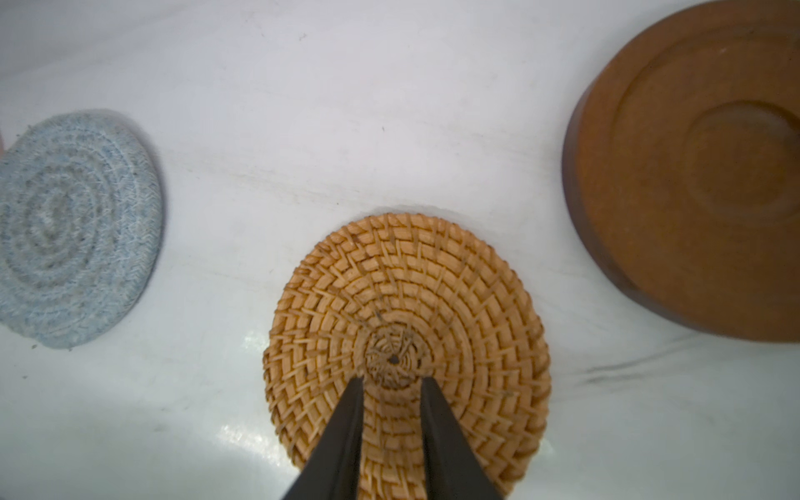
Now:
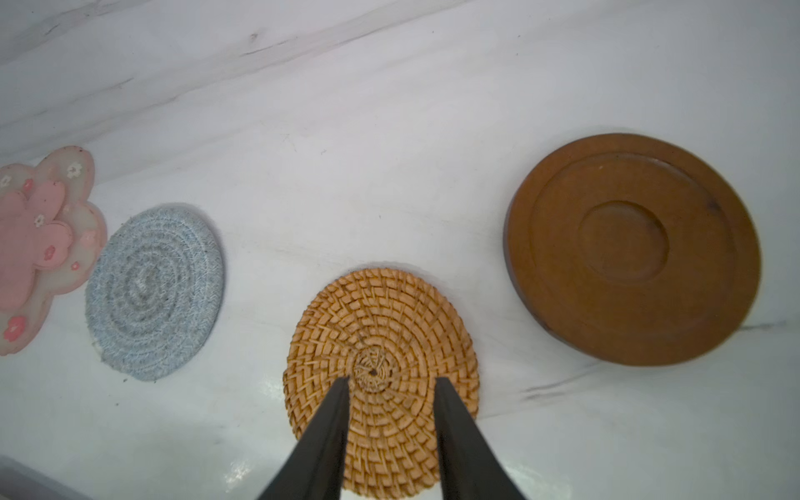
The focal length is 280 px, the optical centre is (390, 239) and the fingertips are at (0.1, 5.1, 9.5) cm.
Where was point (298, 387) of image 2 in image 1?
[284, 373]
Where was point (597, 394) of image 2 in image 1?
[689, 377]
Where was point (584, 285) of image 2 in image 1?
[686, 224]
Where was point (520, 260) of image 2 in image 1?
[594, 187]
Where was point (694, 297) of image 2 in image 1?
out of view
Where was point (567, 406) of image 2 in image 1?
[645, 392]
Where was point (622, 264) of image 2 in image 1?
[744, 195]
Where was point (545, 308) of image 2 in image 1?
[629, 258]
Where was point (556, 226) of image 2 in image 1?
[649, 138]
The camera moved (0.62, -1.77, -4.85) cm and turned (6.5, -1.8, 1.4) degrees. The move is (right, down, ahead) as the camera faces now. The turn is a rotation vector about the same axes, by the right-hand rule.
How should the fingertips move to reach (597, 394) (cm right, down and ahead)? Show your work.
In image 1: (689, 377)
Lens distortion: small
Without the rotation = (689, 377) rotated by (-6.5, 1.8, -1.4) degrees = (734, 417)
Parallax in x = 734 - 597 = 137 px
Pixels from centre = 734 - 390 = 344 px
Depth = (focal length · move right - pixels from centre · move ahead) / parallax = (280 · 0.62 - 344 · (-4.85)) / 137 = (173.6 - (-1668.4)) / 137 = 1842 / 137 = 13.4 cm
Right of the camera ≈ 9.9 cm
Down from the camera ≈ 7.0 cm
Offset = (right, down, depth) - fingertips = (9.9, 7.0, 13.4) - (0.1, 5.1, 9.5) = (9.8, 1.9, 3.9) cm
Between the fingers? no
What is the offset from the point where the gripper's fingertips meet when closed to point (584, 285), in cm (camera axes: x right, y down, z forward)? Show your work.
In image 1: (686, 224)
Lens distortion: small
Without the rotation = (686, 224) rotated by (-6.5, 1.8, -1.4) degrees = (705, 248)
Parallax in x = 705 - 584 = 121 px
Pixels from centre = 705 - 390 = 315 px
Depth = (focal length · move right - pixels from centre · move ahead) / parallax = (280 · 0.62 - 315 · (-4.85)) / 121 = (173.6 - (-1527.75)) / 121 = 1701.35 / 121 = 14.1 cm
Right of the camera ≈ 9.8 cm
Down from the camera ≈ 2.1 cm
Offset = (right, down, depth) - fingertips = (9.8, 2.1, 14.1) - (0.1, 5.1, 9.5) = (9.7, -3.0, 4.6) cm
Between the fingers? no
